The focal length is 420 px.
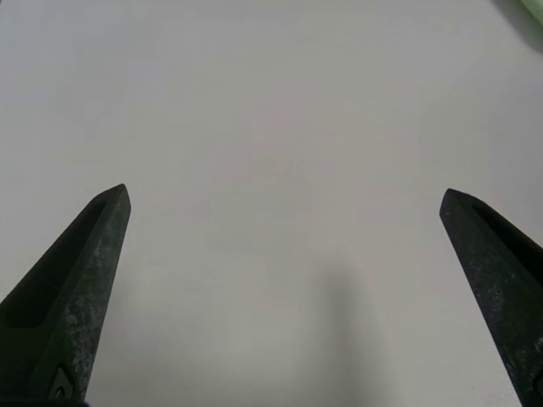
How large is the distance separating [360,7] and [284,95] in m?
0.09

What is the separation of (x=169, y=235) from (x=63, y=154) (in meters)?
0.11

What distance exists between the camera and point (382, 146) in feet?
0.75

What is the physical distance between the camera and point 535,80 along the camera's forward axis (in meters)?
0.23

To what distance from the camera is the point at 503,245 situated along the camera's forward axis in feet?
0.32

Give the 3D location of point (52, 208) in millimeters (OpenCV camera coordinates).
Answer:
(-135, 3, 250)

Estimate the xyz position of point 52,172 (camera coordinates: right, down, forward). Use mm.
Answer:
(-144, -20, 267)

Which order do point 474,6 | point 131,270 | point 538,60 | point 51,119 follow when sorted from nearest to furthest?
point 131,270, point 538,60, point 474,6, point 51,119

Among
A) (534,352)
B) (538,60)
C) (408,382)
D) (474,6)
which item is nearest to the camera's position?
(534,352)

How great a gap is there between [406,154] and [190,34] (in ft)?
0.64

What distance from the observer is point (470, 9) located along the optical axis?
27.6 centimetres

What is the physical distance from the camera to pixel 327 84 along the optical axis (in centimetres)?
26.3

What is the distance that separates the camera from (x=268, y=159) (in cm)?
23.9

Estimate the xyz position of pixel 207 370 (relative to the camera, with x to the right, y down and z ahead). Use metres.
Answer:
(-0.028, 0.073, 0.180)

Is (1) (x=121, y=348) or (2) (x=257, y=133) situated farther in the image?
(2) (x=257, y=133)

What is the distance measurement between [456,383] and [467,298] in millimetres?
35

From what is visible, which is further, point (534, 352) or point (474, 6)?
point (474, 6)

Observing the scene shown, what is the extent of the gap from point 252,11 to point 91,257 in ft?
0.93

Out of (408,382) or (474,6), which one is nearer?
(408,382)

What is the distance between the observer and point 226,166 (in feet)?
0.79

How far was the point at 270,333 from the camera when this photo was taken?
0.605 ft

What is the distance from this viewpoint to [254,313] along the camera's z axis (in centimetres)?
19.1

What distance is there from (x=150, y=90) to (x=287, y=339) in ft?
0.66
